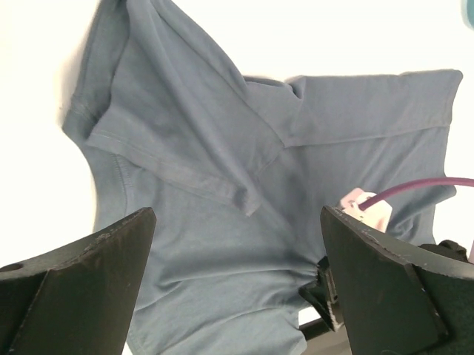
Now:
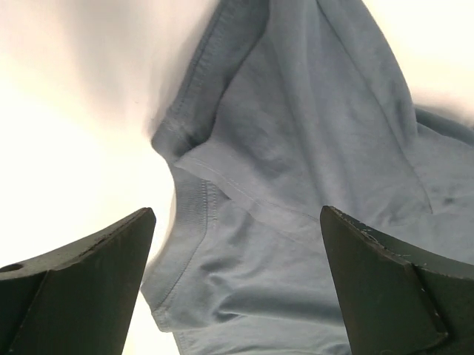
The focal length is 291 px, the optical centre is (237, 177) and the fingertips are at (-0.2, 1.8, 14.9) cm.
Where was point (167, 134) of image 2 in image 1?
[75, 118]
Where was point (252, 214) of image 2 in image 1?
[160, 175]
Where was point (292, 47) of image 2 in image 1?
[151, 42]
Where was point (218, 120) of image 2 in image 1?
[113, 97]
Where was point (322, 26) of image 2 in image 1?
[166, 27]
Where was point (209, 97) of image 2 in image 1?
[102, 83]
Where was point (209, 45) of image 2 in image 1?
[94, 48]
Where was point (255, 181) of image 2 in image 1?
[153, 139]
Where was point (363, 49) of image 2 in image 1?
[196, 40]
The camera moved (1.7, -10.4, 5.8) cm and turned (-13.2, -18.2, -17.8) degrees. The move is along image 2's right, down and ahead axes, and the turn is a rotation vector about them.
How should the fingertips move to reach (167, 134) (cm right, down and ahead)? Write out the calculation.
In image 1: (75, 118)
Lens distortion: small
Without the rotation = (75, 118) rotated by (13.2, 18.2, 17.8) degrees = (206, 21)
Shift in y = 21 − 134 = -113 px
Pixels from centre = 21 − 177 = -156 px
Depth = (focal length × move down − pixels from centre × move ahead) / shift = (291 × (-10.4) − (-156) × 5.8) / (-113) = (-3026.4 − (-904.8)) / (-113) = -2121.6 / (-113) = 18.8 cm
Right of the camera = (x − centre x) × depth / focal length = (167 − 237) × 18.8 / 291 = -4.5 cm
Down from the camera = (y − centre y) × depth / focal length = (134 − 177) × 18.8 / 291 = -2.8 cm
Offset = (right, down, depth) − fingertips = (-4.5, -2.8, 18.8) − (-0.2, 1.8, 14.9) = (-4.3, -4.6, 3.9) cm
Between the fingers? no
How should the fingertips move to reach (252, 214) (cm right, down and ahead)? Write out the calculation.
In image 1: (160, 175)
Lens distortion: small
Without the rotation = (160, 175) rotated by (13.2, 18.2, 17.8) degrees = (267, 99)
Shift in y = 99 − 214 = -115 px
Pixels from centre = 99 − 177 = -78 px
Depth = (focal length × move down − pixels from centre × move ahead) / shift = (291 × (-10.4) − (-78) × 5.8) / (-115) = (-3026.4 − (-452.4)) / (-115) = -2574 / (-115) = 22.4 cm
Right of the camera = (x − centre x) × depth / focal length = (252 − 237) × 22.4 / 291 = 1.2 cm
Down from the camera = (y − centre y) × depth / focal length = (214 − 177) × 22.4 / 291 = 2.8 cm
Offset = (right, down, depth) − fingertips = (1.2, 2.8, 22.4) − (-0.2, 1.8, 14.9) = (1.4, 1.0, 7.5) cm
Between the fingers? no
